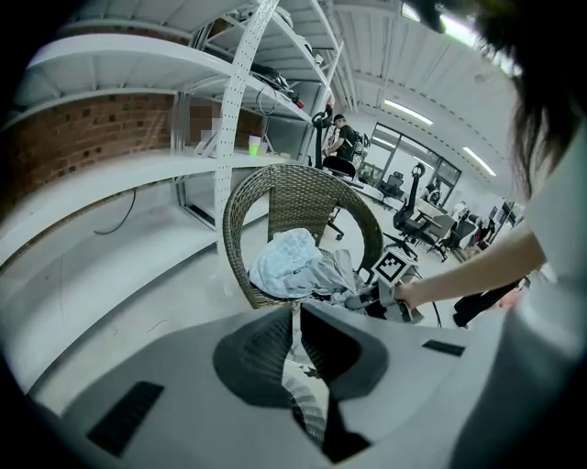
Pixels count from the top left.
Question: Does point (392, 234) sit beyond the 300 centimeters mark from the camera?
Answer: no

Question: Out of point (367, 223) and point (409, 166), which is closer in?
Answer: point (367, 223)

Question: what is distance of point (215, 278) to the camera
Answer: around 72.7 centimeters

